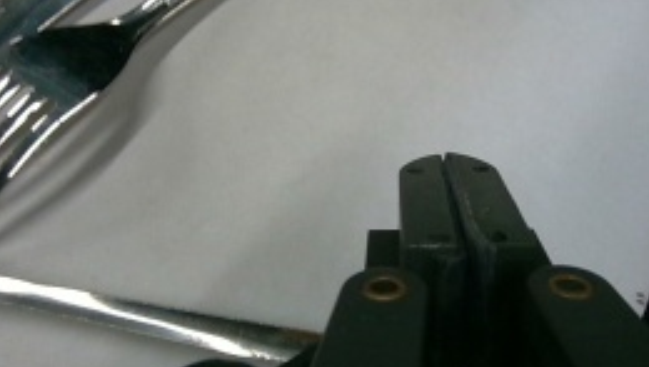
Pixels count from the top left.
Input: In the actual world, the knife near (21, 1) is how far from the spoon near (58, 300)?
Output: I get 0.078 m.
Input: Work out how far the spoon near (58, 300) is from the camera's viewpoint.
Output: It's roughly 0.128 m from the lens.
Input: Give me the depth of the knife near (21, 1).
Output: About 0.149 m from the camera.
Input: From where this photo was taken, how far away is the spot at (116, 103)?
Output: Around 0.145 m.
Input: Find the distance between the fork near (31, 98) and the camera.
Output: About 0.128 m from the camera.
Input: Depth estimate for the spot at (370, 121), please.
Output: The camera is 0.144 m from the spot at (370, 121).
